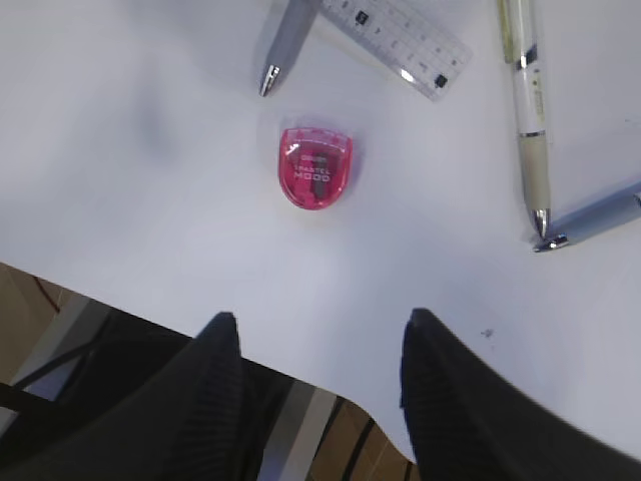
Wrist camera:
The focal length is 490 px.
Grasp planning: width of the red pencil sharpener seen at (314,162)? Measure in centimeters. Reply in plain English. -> For the red pencil sharpener seen at (314,162), the width is 3.6 centimeters.
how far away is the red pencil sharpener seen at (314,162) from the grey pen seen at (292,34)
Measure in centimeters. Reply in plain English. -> The segment joining the grey pen seen at (292,34) and the red pencil sharpener seen at (314,162) has a length of 6.3 centimeters.
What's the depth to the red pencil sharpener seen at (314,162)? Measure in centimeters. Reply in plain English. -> The red pencil sharpener seen at (314,162) lies at roughly 24.6 centimeters from the camera.
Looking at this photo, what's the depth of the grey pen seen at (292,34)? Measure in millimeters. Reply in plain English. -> Seen from the camera, the grey pen seen at (292,34) lies at a depth of 242 millimeters.
